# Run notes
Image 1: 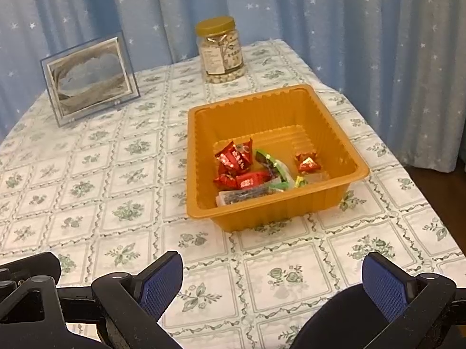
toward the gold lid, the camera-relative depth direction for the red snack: farther
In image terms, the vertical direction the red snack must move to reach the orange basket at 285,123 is up.
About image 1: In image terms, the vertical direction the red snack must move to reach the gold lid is up.
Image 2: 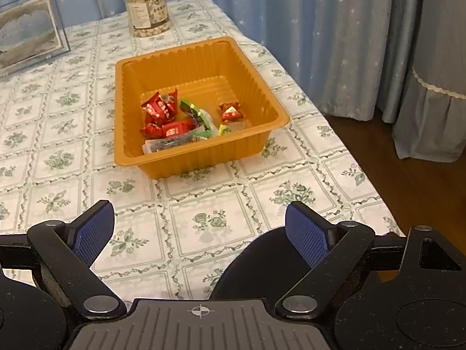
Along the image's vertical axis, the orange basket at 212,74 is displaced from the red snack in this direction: up.
